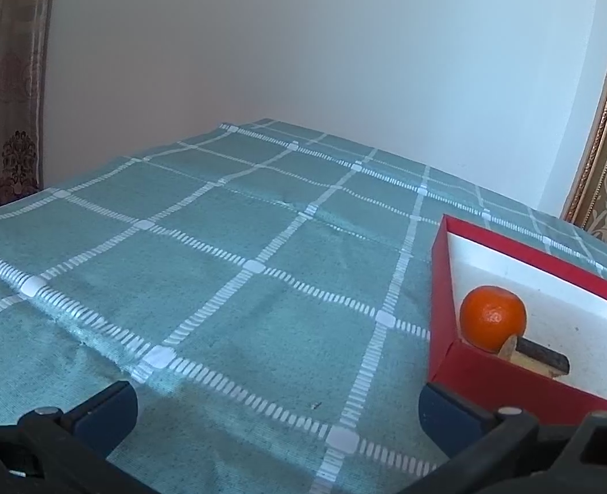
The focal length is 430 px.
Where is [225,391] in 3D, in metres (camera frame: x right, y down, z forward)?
(-0.033, 0.061, 0.174)

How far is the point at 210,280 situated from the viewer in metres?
0.250

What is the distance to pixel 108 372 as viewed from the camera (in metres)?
0.166

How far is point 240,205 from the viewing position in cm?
35.3

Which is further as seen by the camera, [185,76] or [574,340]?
[185,76]

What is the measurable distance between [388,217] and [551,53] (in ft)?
2.292

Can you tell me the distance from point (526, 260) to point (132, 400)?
334 mm

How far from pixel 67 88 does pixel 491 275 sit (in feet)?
3.073

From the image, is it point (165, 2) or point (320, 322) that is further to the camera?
point (165, 2)

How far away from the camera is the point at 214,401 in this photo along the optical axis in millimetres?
167

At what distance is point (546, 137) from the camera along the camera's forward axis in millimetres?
838

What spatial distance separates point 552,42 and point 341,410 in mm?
939

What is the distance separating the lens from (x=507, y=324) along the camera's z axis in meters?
0.224

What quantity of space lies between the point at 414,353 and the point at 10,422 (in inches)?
8.12

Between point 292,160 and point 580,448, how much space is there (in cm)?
47.4

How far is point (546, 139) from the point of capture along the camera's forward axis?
2.757 ft

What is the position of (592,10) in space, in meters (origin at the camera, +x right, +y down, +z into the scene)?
(0.662, -0.552, 0.698)

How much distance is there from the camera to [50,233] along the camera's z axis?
0.833 feet

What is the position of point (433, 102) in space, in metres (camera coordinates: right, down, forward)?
(0.271, -0.304, 0.832)

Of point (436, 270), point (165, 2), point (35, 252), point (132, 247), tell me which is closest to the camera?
point (35, 252)

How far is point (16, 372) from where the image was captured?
0.485ft

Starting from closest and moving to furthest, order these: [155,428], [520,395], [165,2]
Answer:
[155,428] < [520,395] < [165,2]

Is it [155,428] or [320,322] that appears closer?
[155,428]
